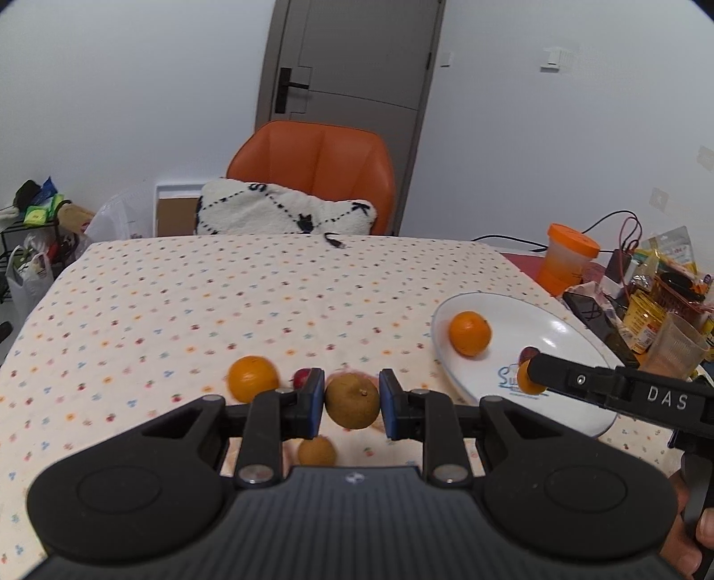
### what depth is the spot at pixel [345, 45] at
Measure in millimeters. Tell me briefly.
The distance between the lens and the spot at pixel [345, 45] is 1293 millimeters.

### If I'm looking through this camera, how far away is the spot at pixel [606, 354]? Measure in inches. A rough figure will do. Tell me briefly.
The estimated depth of the spot at pixel [606, 354] from the camera is 13 inches.

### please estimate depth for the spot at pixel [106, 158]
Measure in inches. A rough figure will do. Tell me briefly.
Measured from the camera, the spot at pixel [106, 158] is 47 inches away.

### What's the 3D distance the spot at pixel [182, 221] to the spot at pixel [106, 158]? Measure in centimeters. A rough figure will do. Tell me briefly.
Straight-line distance, the spot at pixel [182, 221] to the spot at pixel [106, 158]: 56 centimeters.

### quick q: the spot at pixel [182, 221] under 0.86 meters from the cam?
Nope.

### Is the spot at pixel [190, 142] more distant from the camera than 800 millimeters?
Yep.

